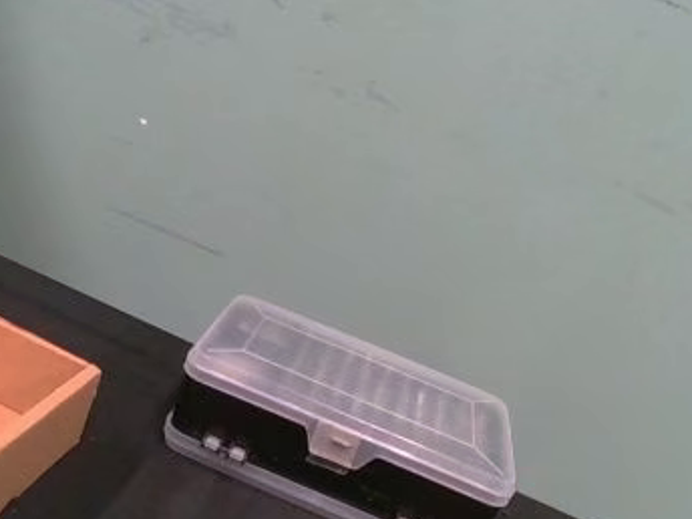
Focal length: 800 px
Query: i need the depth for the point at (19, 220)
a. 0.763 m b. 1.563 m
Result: a
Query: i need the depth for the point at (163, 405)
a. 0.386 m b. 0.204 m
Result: a
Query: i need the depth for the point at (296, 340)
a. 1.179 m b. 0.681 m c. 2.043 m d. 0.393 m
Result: d
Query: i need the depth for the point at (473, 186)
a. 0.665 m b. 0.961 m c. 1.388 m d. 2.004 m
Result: a
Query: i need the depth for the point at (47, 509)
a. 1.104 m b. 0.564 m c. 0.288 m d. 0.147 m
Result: c
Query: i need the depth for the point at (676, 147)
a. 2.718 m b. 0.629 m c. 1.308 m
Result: b
